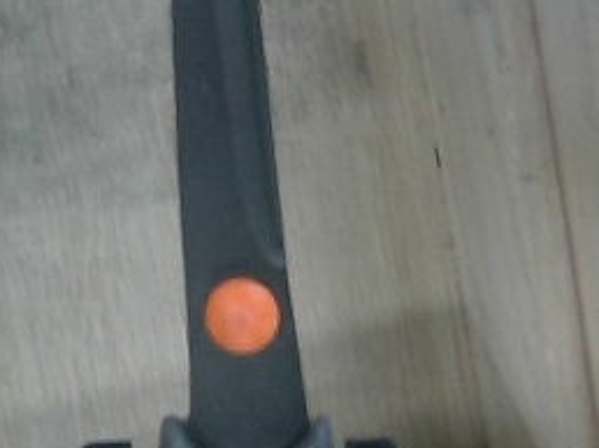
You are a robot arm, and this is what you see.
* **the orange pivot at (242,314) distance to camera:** 0.150 meters
